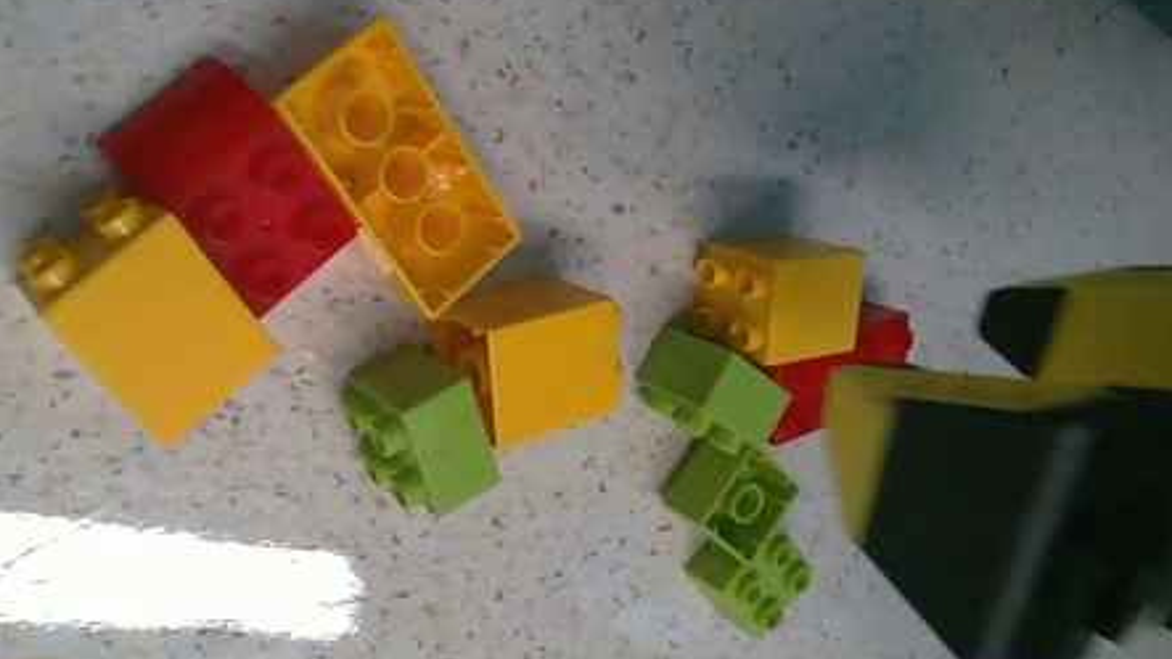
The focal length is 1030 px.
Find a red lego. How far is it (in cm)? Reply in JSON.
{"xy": [205, 146], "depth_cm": 21.3}
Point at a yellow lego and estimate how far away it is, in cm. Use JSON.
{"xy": [363, 112], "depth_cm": 22.9}
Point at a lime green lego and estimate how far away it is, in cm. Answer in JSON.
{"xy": [411, 408], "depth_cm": 24.0}
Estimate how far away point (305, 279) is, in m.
0.231
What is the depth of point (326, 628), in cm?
28.0
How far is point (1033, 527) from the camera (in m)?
0.190
